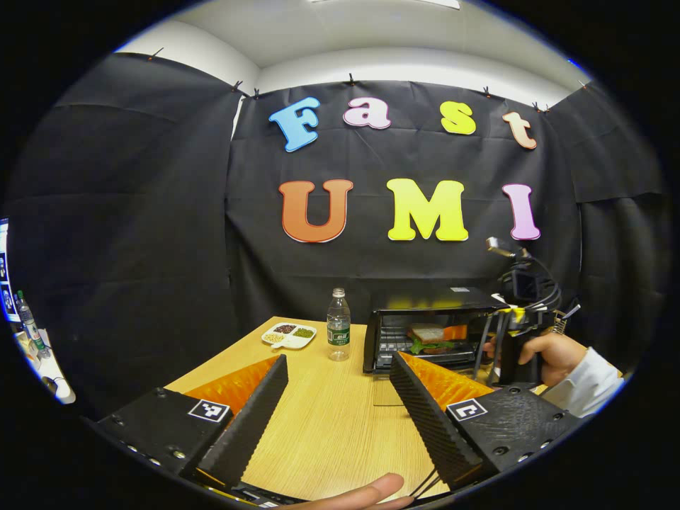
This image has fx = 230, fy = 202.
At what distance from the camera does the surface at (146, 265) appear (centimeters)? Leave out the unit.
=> 56.2
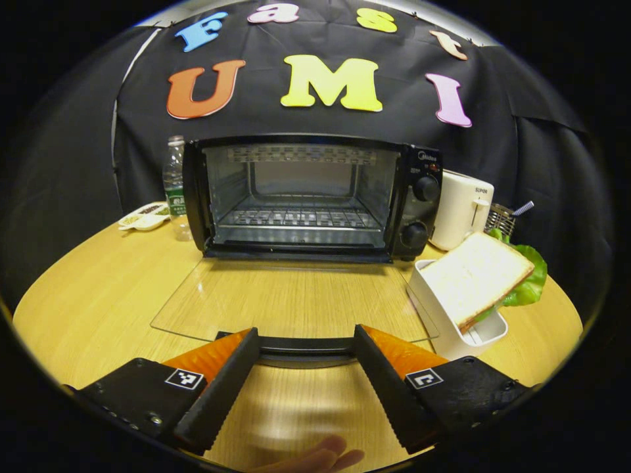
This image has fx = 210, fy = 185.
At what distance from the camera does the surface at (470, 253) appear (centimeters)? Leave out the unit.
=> 18.7
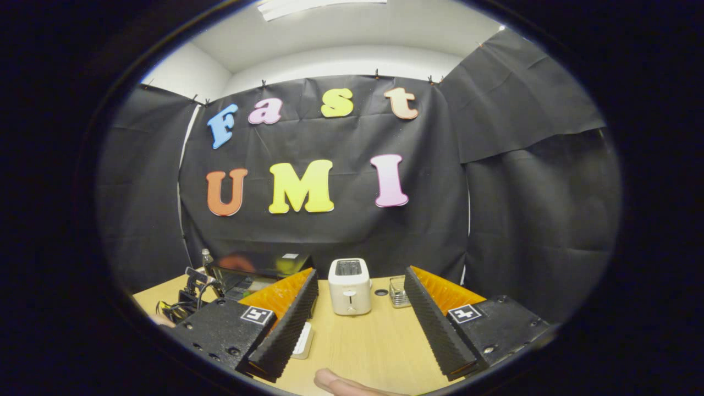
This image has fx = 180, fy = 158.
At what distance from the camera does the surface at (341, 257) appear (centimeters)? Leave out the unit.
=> 87.2
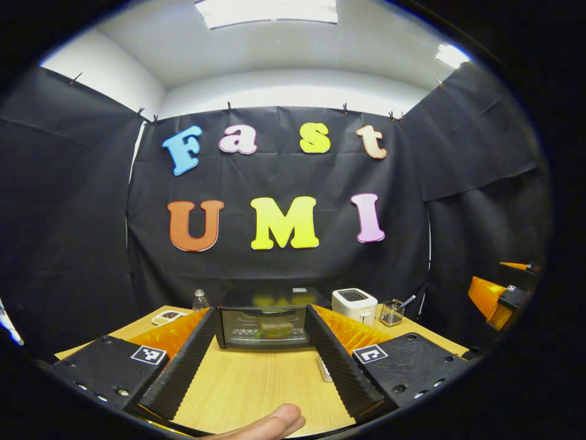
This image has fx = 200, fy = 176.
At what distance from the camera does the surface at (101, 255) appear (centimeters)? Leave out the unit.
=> 57.2
